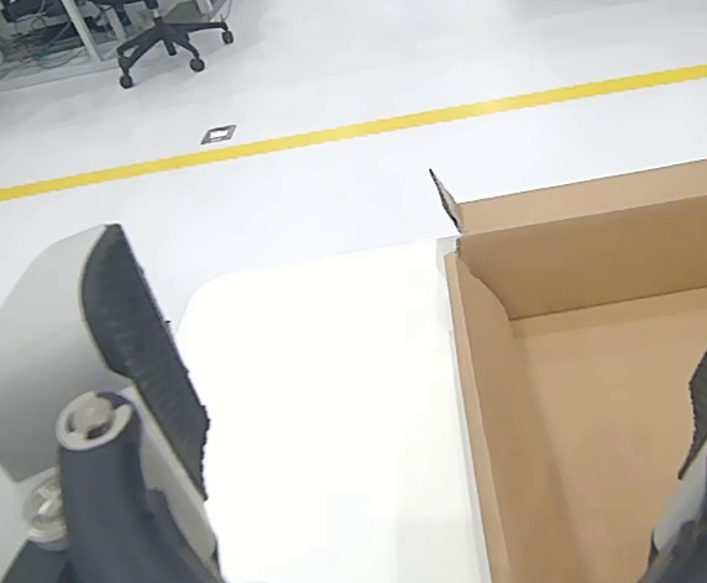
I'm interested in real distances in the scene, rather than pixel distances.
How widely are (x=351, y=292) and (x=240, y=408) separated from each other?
12.2 cm

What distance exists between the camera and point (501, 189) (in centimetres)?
168.1

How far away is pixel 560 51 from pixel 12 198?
2208 millimetres

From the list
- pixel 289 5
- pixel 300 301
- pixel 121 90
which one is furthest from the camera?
pixel 289 5

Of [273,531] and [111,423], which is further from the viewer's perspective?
[273,531]

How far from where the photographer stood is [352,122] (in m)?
2.168

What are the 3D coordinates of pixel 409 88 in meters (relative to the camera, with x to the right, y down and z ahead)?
(0.218, -0.794, 2.264)

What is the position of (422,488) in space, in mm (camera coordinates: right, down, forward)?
(39, 111, 336)

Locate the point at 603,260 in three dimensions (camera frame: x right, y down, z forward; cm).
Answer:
(16.4, -2.0, 37.3)

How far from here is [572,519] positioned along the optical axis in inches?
11.41

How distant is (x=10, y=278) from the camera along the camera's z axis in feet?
6.457

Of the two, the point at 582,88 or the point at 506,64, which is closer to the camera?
the point at 582,88

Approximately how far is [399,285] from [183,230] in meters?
1.585

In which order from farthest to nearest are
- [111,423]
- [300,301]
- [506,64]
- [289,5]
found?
[289,5], [506,64], [300,301], [111,423]

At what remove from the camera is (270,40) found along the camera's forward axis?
3.012 metres

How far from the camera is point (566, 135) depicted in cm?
178.7

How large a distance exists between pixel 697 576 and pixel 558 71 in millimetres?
2315

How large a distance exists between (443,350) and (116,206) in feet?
6.442

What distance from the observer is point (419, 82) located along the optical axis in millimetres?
2275

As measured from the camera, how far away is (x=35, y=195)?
7.705ft

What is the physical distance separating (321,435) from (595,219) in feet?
0.726

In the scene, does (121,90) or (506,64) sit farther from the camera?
(121,90)

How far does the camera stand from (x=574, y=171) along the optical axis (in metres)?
1.654
